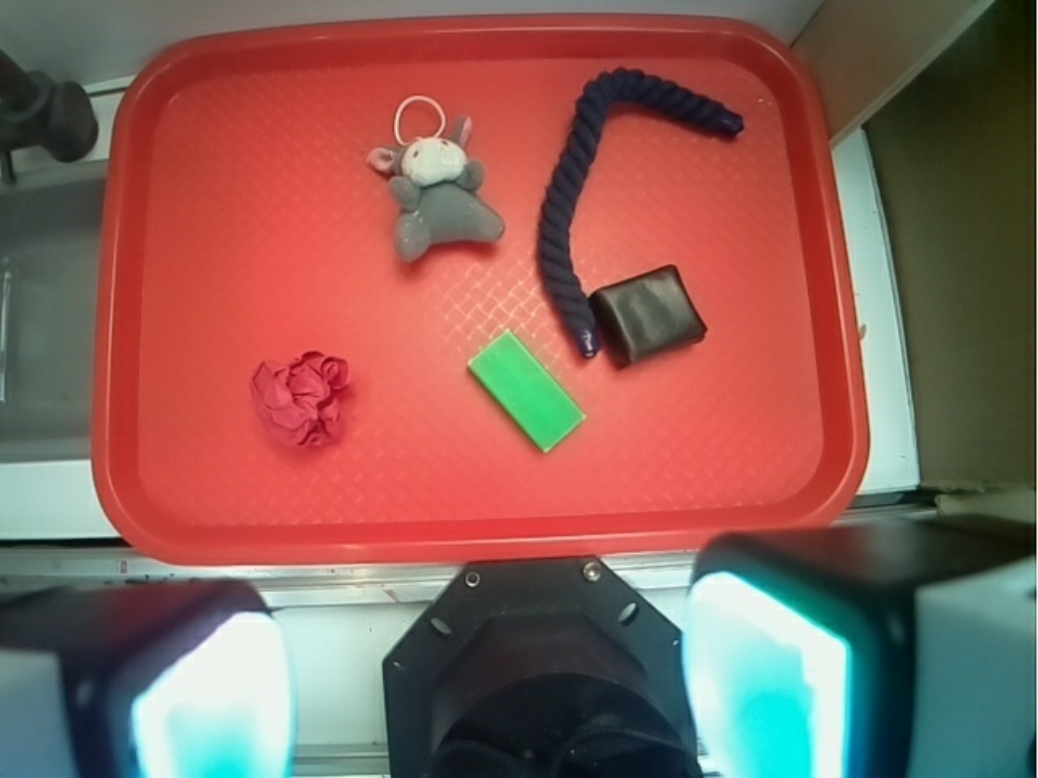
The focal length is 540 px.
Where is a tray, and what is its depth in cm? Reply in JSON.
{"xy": [250, 218], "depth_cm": 29.6}
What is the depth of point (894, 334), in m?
0.311
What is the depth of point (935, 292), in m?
0.288
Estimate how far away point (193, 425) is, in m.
0.288
